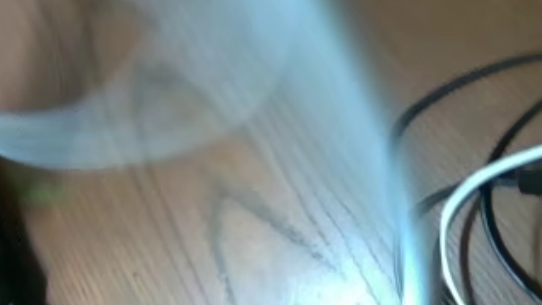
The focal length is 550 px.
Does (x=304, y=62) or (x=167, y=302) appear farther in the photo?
(x=167, y=302)

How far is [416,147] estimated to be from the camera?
0.300m

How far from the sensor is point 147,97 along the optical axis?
1.350 ft

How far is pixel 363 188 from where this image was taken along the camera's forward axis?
313 mm

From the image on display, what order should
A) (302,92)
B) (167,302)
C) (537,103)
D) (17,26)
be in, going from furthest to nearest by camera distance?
(17,26), (167,302), (302,92), (537,103)

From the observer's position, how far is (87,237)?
422 mm

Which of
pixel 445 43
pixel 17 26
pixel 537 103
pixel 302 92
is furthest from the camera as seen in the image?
pixel 17 26

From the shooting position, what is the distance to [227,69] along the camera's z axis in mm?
377

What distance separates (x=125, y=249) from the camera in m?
0.402

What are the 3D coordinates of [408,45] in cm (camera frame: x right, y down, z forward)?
(7.9, -6.2, 31.1)

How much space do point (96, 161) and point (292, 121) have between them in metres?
0.163

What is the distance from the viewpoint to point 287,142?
0.345m

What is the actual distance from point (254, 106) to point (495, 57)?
0.152 m

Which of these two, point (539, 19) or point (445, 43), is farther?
point (445, 43)

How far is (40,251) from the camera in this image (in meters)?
0.446

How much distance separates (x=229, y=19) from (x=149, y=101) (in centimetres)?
8.2

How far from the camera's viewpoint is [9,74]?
0.495 meters

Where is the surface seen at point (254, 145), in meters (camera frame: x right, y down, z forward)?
(-0.009, -0.004, 0.357)

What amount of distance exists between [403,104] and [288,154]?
7.8cm

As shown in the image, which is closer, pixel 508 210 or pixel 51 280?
pixel 508 210

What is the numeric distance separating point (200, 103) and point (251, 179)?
68 millimetres

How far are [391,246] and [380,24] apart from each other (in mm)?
129

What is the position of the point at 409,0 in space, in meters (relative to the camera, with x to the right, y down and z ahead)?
(0.081, -0.088, 0.315)
